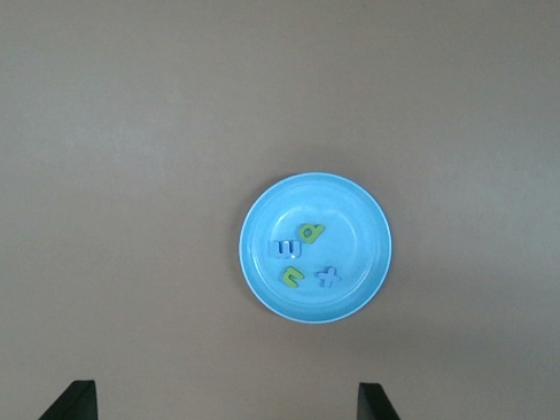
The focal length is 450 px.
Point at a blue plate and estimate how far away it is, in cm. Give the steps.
Location: (316, 235)
Endpoints: (239, 247), (390, 247)
Size in pixels = 390 − 239 = 151 px
Real size ≈ 20.0 cm
Distance from the camera = focal length × real size / size in pixels = 450 × 20.0 / 151 = 59.6 cm
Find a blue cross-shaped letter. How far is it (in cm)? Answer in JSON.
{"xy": [328, 278], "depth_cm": 61.0}
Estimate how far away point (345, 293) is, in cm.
60.6
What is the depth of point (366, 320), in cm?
62.1
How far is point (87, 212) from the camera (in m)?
0.611
